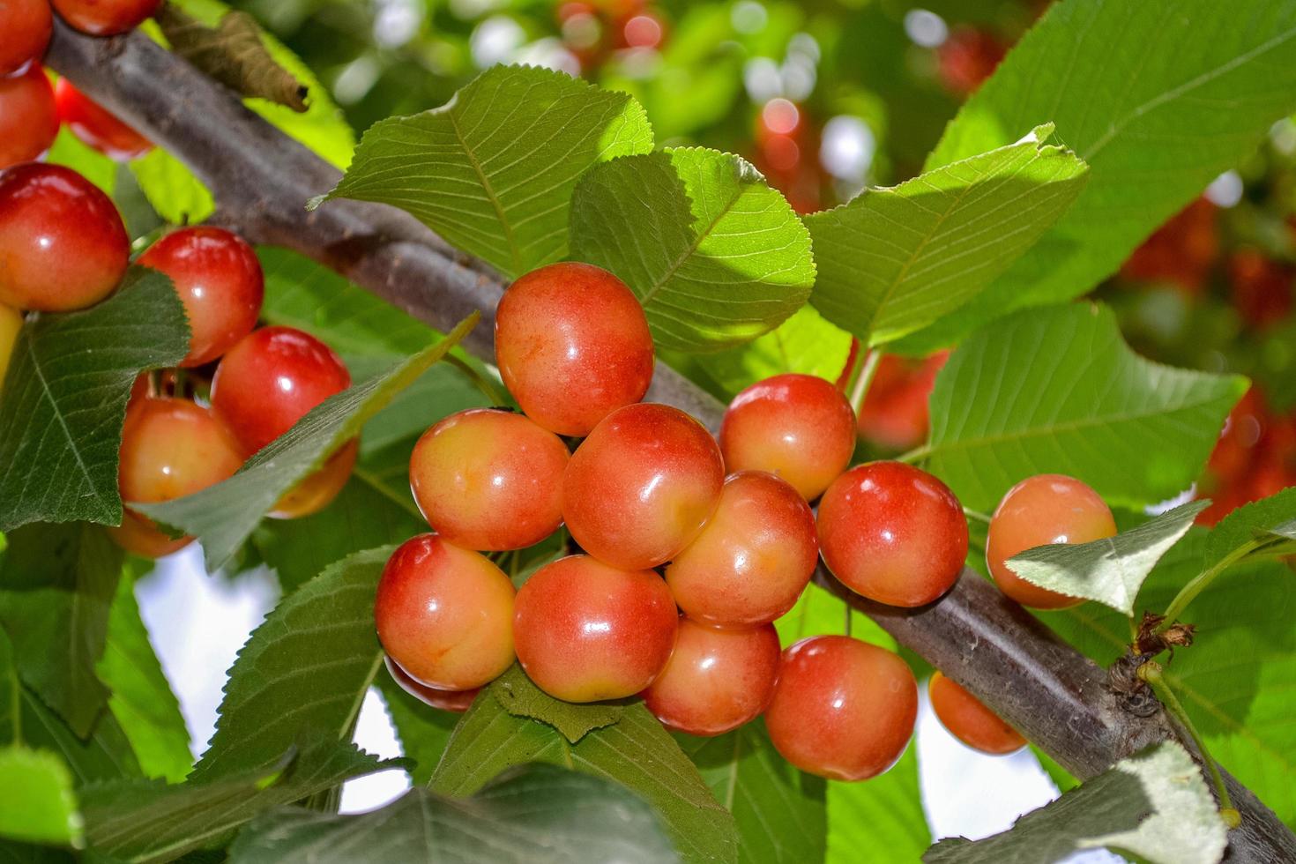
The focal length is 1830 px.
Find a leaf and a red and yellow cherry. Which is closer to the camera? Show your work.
Leaf: pixel (291, 458), depth ≈ 23.4 cm
Red and yellow cherry: pixel (572, 346), depth ≈ 26.6 cm
Compare the depths: 23.4 < 26.6
Closer to the camera: leaf
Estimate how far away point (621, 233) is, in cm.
28.2
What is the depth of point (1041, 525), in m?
0.288
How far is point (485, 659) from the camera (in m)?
0.277
